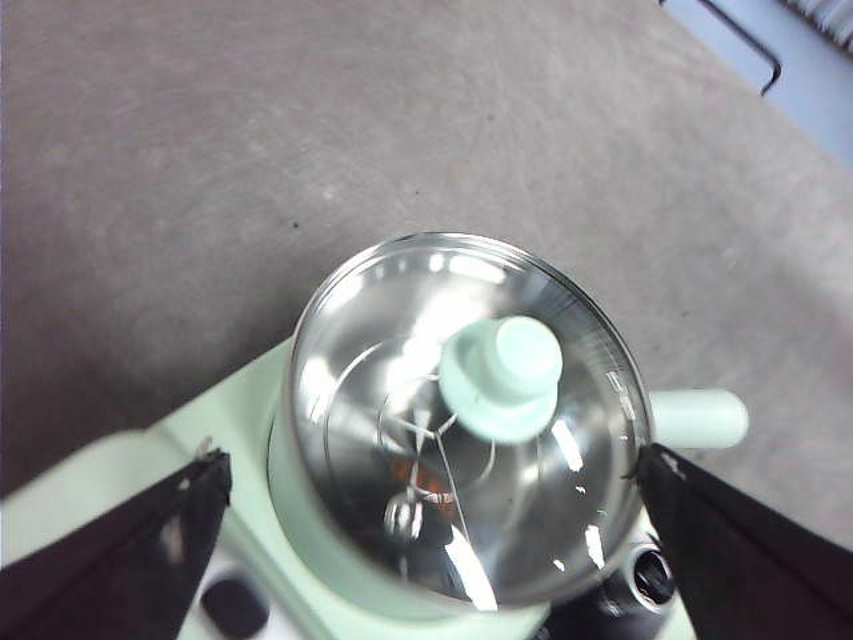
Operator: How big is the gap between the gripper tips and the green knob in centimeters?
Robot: 9.2 cm.
